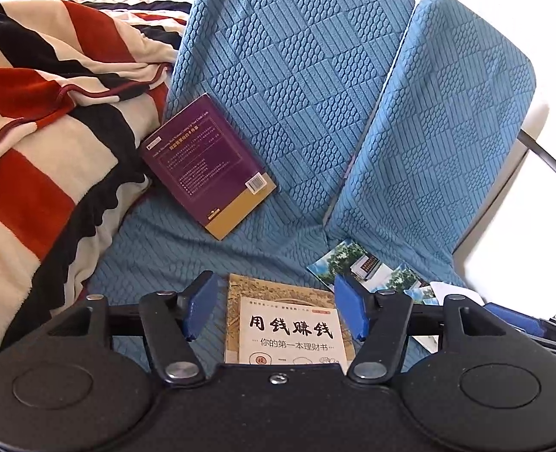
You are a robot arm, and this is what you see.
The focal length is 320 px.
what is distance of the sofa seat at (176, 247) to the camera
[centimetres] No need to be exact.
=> 51 centimeters
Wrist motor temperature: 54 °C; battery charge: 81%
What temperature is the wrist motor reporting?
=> The wrist motor is reporting 54 °C.
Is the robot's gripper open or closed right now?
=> The gripper is open, with a wide gap between its two fingers.
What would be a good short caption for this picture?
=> Books on a blue quilted seat
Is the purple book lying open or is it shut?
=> The purple book is shut.
